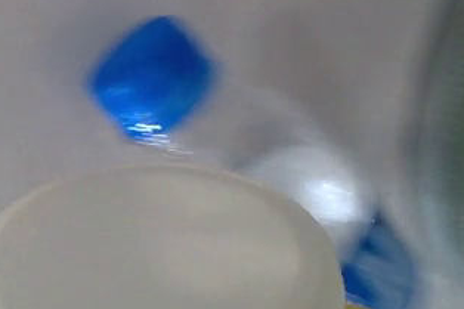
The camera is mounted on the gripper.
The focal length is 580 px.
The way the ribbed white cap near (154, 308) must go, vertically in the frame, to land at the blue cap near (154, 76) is up.
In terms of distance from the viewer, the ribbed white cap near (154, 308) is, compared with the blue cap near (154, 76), closer.
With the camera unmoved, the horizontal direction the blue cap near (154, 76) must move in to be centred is right.
